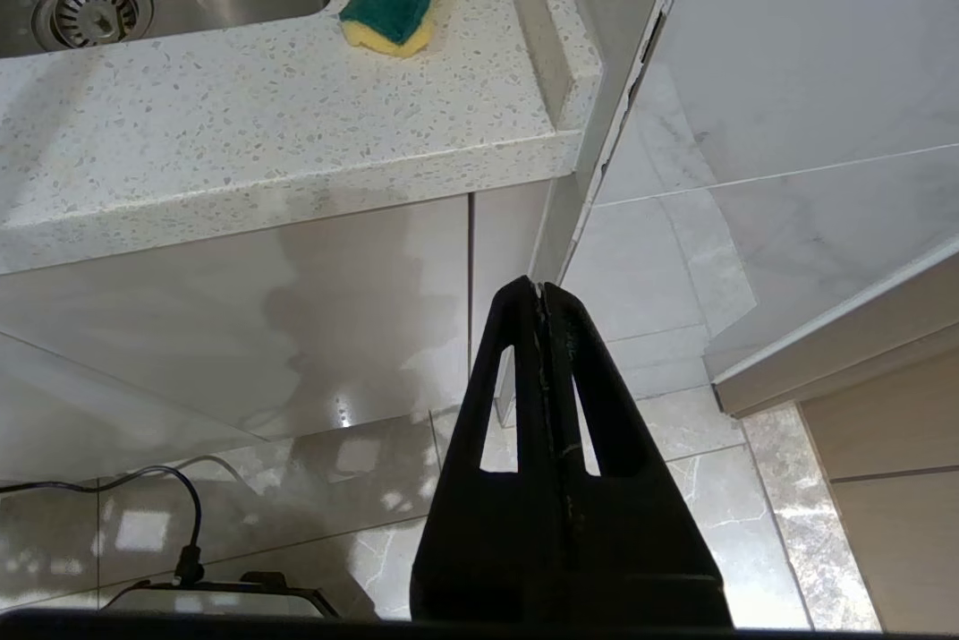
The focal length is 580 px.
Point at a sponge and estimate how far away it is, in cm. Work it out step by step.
Location: (394, 38)
Edge pixels: (343, 28), (432, 28)
Span in pixels = 432 − 343 = 89 px
Real span ≈ 4.5 cm
Depth = focal length × real span / span in pixels = 580 × 4.5 / 89 = 29.3 cm
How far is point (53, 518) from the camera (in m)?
0.975
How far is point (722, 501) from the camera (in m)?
0.970
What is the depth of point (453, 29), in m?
0.295
